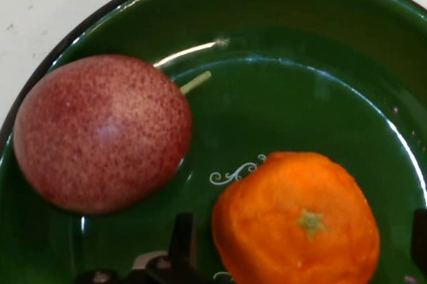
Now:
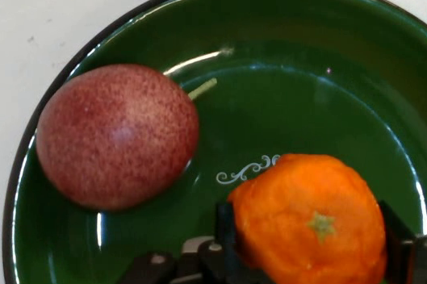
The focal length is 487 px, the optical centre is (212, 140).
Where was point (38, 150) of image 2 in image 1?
[15, 149]
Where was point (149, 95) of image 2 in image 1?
[138, 89]
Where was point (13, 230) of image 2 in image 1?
out of view
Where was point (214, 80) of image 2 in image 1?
[208, 73]
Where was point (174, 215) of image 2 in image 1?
[164, 218]
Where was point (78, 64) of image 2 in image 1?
[61, 55]
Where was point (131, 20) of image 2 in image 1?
[119, 7]
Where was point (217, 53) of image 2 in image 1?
[212, 44]
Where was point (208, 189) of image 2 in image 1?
[201, 190]
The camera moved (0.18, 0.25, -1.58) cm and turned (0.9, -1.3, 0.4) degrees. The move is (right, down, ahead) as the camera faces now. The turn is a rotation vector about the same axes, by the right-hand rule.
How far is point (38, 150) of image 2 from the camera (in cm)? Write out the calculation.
In image 1: (15, 149)
Lens distortion: small
Corrected for the turn = (15, 149) rotated by (-0.9, 1.3, -0.4) degrees = (28, 158)
Disparity in x = 28 − 38 = -10 px
Pixels from centre = 28 − 212 = -184 px
Depth = (focal length × move right − pixels from centre × move ahead) / disparity = (487 × 0.18 − (-184) × (-1.58)) / (-10) = (87.66 − 290.72) / (-10) = -203.06 / (-10) = 20.3 cm
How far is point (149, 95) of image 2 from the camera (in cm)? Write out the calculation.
In image 1: (138, 89)
Lens distortion: small
Corrected for the turn = (138, 89) rotated by (-0.9, 1.3, -0.4) degrees = (149, 97)
Disparity in y = 97 − 95 = 2 px, too small to triangulate
Depth ≈ 19.4 cm
